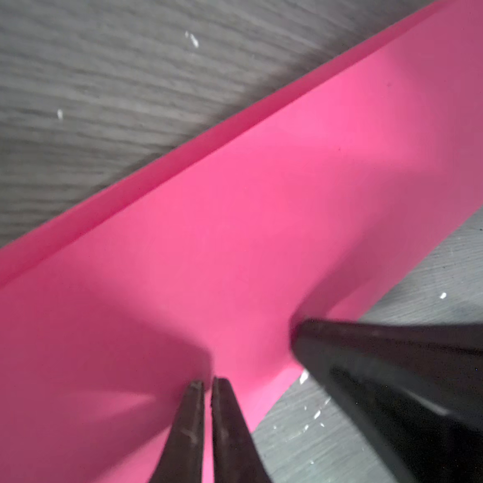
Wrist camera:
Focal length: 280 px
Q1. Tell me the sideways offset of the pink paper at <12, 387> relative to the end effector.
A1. 45 mm to the left

